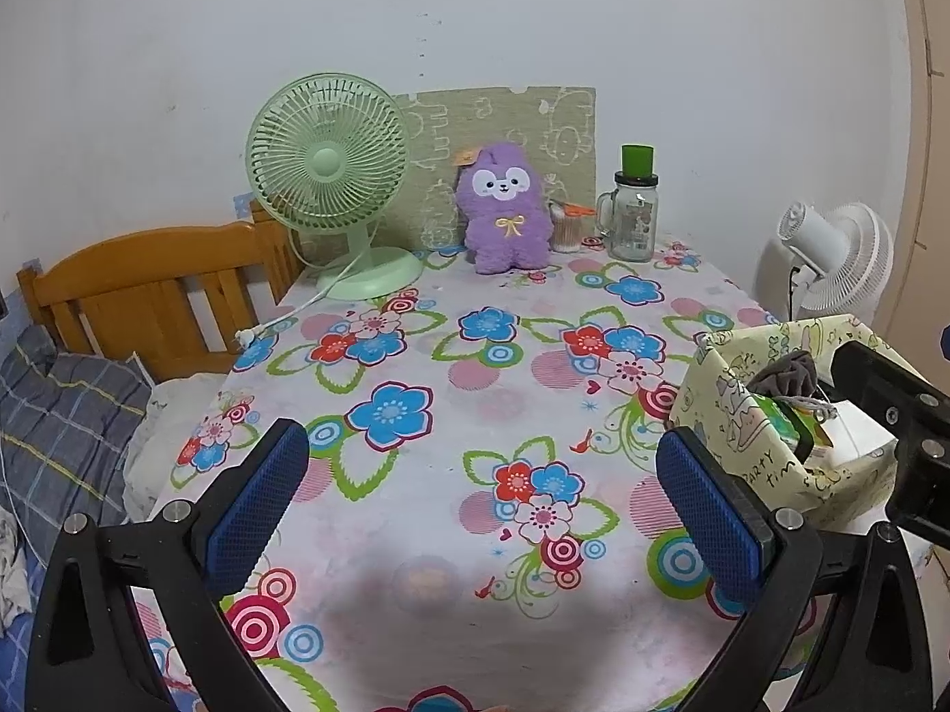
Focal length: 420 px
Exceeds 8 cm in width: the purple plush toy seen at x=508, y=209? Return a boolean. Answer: true
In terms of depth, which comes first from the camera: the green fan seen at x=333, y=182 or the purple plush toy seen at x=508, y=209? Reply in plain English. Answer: Measured from the camera, the closer of the green fan seen at x=333, y=182 and the purple plush toy seen at x=508, y=209 is the green fan.
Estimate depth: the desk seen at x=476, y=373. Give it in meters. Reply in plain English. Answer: Measured from the camera, the desk seen at x=476, y=373 is 0.43 m away.
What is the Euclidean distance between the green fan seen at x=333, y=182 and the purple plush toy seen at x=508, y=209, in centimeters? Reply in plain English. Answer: Measured in 3D, the distance from the green fan seen at x=333, y=182 to the purple plush toy seen at x=508, y=209 is 27 cm.
